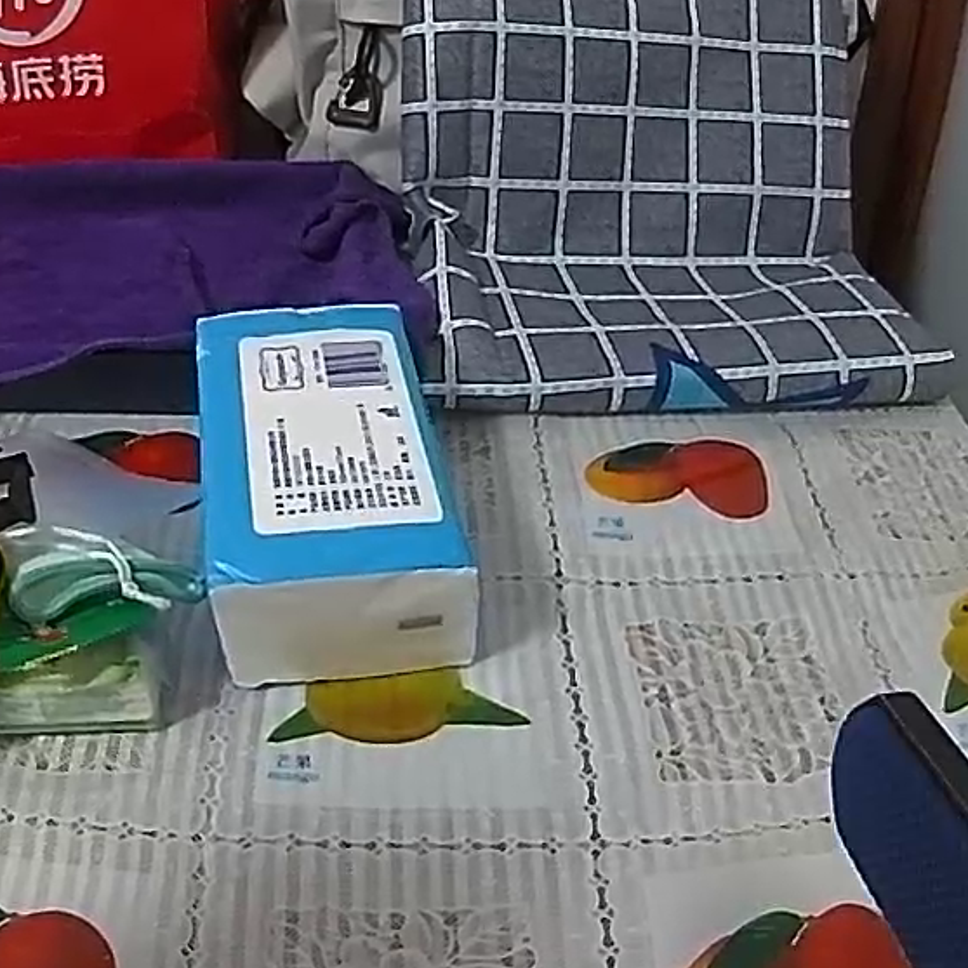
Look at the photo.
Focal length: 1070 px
Edge to edge, the blue tissue pack spans 3.3 inches.
The blue tissue pack @ (336,536) and the purple towel @ (16,268) sit about 13.2 inches from each other.
The checked grey cushion sits 22.2 inches from the camera.
